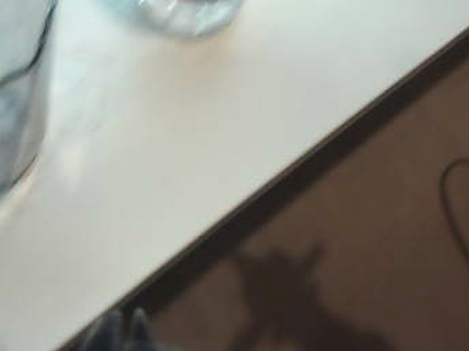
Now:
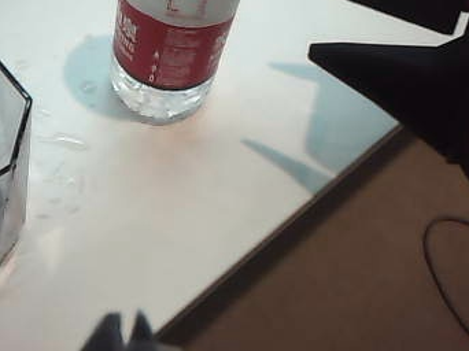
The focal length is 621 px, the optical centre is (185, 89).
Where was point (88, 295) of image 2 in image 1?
[113, 212]
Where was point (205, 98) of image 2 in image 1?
[236, 12]
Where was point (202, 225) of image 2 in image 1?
[232, 146]
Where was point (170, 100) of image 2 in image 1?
[200, 14]
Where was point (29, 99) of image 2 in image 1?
out of view
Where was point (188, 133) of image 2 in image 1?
[217, 51]
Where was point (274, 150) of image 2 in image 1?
[310, 71]
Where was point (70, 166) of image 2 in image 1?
[94, 80]
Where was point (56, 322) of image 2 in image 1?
[80, 239]
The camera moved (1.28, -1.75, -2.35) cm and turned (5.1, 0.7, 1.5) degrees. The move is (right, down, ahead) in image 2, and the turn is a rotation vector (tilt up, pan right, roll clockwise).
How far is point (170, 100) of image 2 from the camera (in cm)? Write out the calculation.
In image 1: (200, 14)
Lens distortion: small
Corrected for the turn = (200, 14) rotated by (-5.1, -0.7, -1.5) degrees = (191, 69)
Disparity in y = 69 − 100 = -31 px
Pixels from centre = 69 − 89 = -20 px
Depth = (focal length × move down − pixels from centre × move ahead) ÷ disparity = (621 × (-1.75) − (-20) × (-2.35)) ÷ (-31) = (-1086.75 − 47) ÷ (-31) = -1133.75 ÷ (-31) = 36.6 cm
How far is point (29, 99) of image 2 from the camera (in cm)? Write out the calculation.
In image 1: out of view, so can't triangulate
Depth by eye ≈ 26.6 cm
